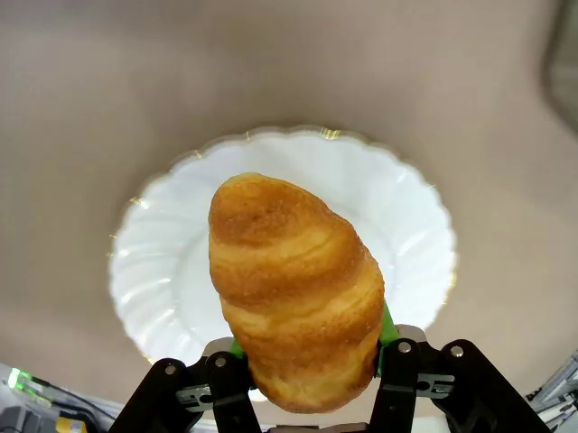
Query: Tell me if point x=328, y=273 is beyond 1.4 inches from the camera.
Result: Yep
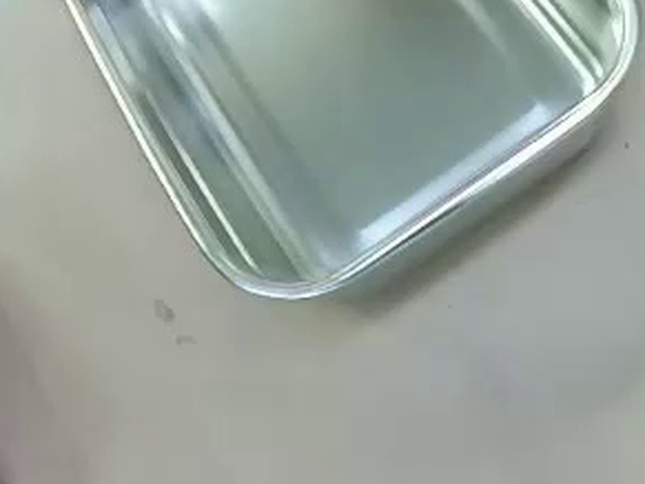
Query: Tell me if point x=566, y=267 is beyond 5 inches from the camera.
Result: Yep
